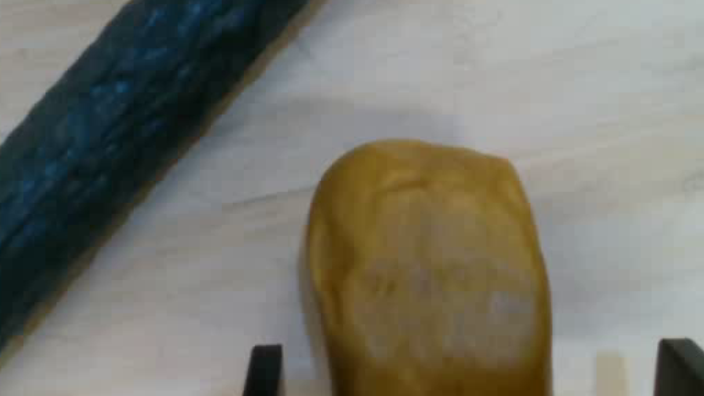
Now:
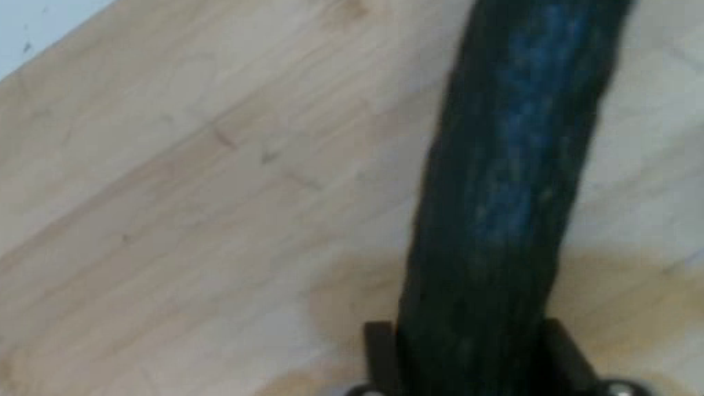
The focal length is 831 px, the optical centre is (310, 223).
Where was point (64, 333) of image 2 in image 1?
out of view
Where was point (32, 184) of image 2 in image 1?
out of view
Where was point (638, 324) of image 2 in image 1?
[190, 240]
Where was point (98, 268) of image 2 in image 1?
out of view
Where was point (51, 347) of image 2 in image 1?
out of view
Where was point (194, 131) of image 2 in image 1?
out of view
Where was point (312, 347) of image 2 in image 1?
out of view
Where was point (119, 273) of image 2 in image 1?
out of view
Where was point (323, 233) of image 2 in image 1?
out of view
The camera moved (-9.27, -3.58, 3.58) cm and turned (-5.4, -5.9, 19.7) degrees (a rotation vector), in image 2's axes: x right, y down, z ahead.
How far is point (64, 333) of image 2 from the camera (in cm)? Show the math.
Same point in image 1: out of view, so can't triangulate
Depth by eye ~ 24.4 cm
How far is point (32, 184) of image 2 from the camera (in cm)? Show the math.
Same point in image 1: out of view, so can't triangulate
Depth by eye ~ 24.8 cm
